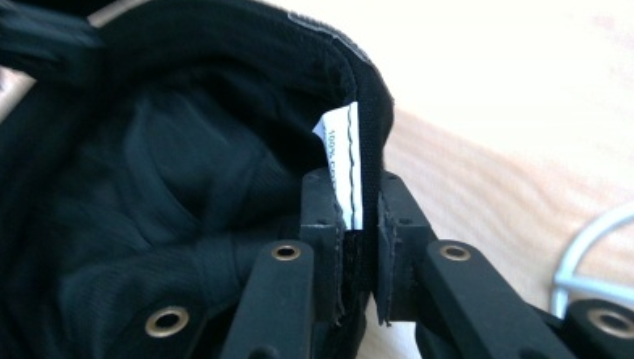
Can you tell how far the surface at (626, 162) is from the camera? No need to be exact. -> The distance from the camera to the surface at (626, 162) is 7 inches.
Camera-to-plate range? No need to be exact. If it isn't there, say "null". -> null
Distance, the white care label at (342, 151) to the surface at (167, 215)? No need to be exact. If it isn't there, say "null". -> The white care label at (342, 151) and the surface at (167, 215) sit about 5 inches from each other.
